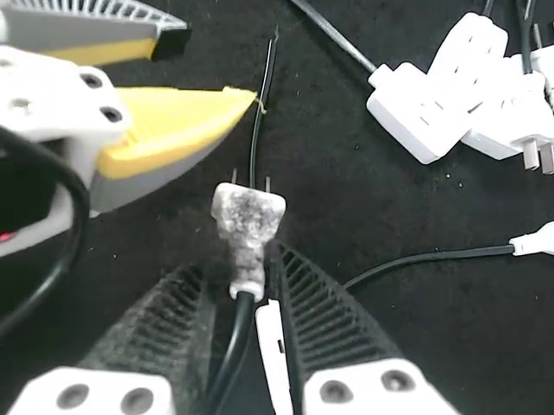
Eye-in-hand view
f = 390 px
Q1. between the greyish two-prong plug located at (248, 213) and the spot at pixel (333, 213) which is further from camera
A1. Farther: the spot at pixel (333, 213)

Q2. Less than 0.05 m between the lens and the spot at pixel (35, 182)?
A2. no

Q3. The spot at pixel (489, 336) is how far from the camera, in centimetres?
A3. Its depth is about 21.1 cm.

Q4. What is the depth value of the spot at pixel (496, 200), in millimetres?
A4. Its depth is about 221 mm.

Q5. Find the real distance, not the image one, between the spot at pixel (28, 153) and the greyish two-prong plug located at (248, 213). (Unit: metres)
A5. I get 0.066 m.

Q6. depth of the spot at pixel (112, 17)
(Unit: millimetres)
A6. Depth: 120 mm.

